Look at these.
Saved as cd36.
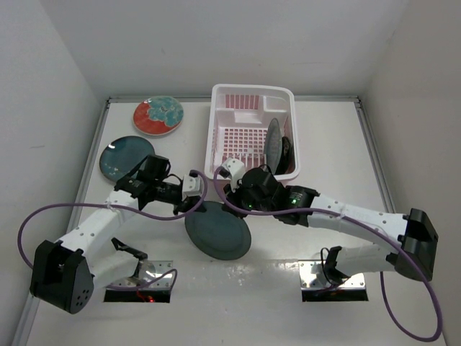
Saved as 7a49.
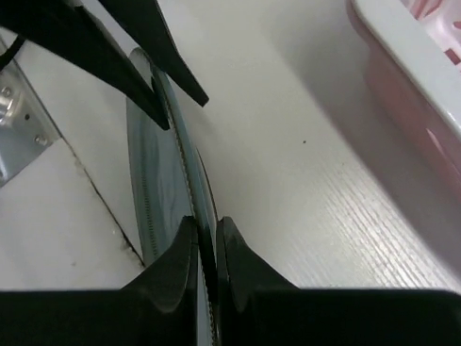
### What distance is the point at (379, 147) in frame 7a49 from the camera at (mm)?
Depth: 307mm.

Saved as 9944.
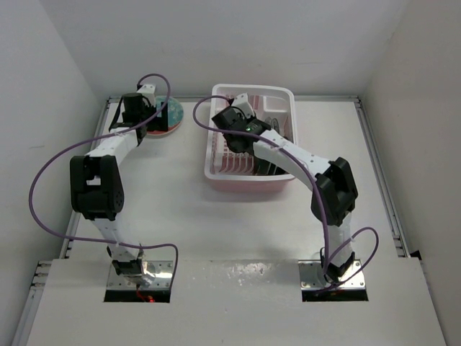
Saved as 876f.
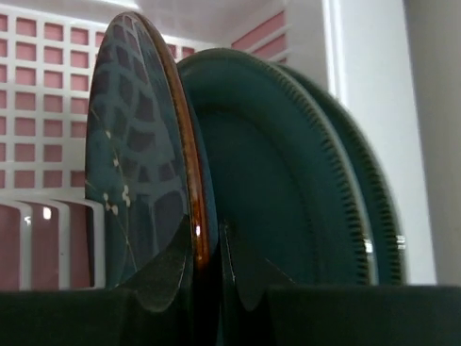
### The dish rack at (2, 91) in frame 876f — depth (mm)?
Maybe 269mm.

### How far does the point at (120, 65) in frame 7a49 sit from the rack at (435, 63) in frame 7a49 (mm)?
Around 137mm, point to point.

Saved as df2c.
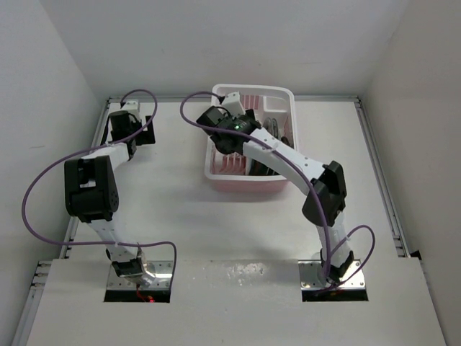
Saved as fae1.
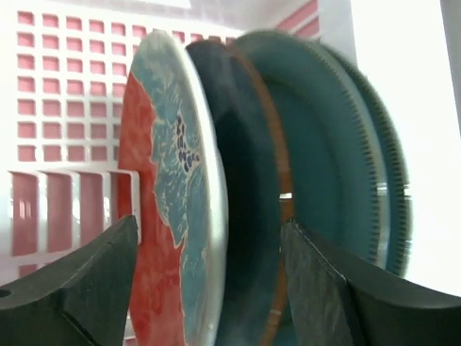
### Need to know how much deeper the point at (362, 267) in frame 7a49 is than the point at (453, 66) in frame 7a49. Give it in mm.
Close to 138mm.

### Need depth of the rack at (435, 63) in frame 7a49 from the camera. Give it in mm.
165mm.

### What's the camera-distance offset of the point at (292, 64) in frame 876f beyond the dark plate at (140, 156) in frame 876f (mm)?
I'd say 86mm.

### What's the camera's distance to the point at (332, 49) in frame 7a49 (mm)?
Its depth is about 319mm.

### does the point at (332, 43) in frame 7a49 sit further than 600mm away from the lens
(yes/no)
No

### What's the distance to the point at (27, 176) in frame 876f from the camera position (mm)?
The point at (27, 176) in frame 876f sits about 274mm away.

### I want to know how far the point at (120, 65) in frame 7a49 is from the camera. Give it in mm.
Maybe 150mm.

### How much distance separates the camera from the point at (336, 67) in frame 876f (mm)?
I'd say 260mm.

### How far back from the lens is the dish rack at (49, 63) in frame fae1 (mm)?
Roughly 321mm.

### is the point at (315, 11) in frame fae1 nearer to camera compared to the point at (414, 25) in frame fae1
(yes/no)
Yes

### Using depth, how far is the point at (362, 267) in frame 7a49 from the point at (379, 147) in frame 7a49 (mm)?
98mm

